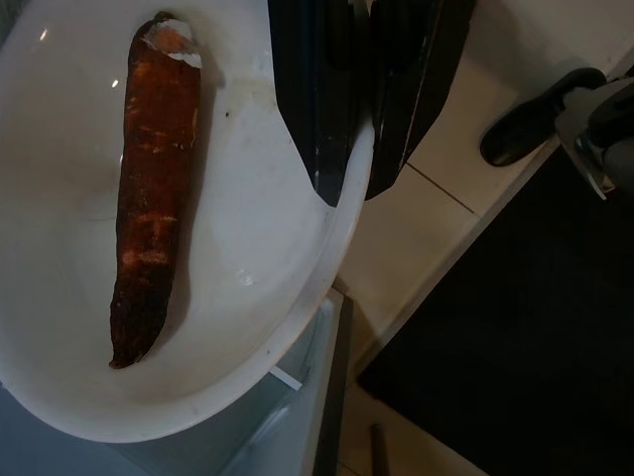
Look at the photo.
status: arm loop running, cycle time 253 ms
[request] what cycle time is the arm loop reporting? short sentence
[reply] The arm loop reports a cycle time of 253 ms.
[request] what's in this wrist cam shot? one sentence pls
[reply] A long brown root vegetable with a pale patch at one end lies in a white bowl, with the black gripper jaws at the bowl's rim.
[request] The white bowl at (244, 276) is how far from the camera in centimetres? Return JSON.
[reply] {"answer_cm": 13.4}
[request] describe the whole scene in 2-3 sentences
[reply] Black gripper jaws are at the rim of a white bowl that holds a long, rough-skinned brown root. Below are light floor tiles and a large black area on the right. A grey and black object sits near the upper right edge.
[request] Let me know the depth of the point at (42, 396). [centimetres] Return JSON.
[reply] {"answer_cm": 11.2}
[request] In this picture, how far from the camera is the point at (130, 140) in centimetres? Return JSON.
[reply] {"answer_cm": 16.6}
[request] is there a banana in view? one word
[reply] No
